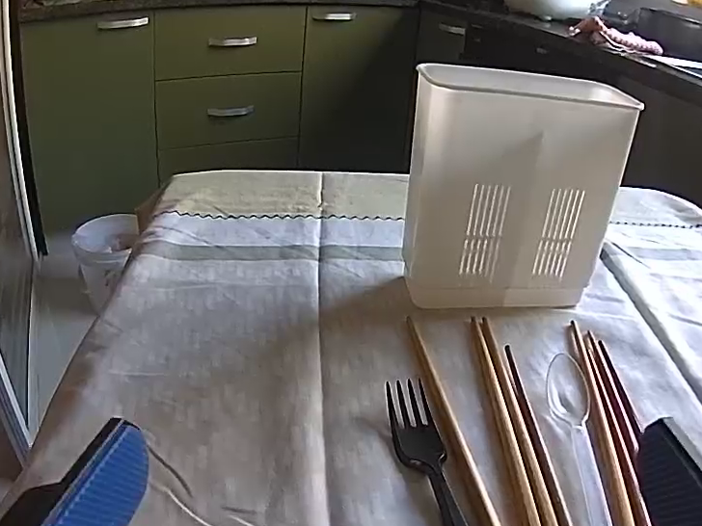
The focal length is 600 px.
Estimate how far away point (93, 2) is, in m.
1.377
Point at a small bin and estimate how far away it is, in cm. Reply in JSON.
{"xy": [516, 158], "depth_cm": 35.6}
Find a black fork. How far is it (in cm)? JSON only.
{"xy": [419, 445], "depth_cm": 29.5}
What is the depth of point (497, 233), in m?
0.384
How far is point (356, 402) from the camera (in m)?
0.324
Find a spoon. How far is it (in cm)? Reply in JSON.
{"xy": [564, 380], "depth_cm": 35.6}
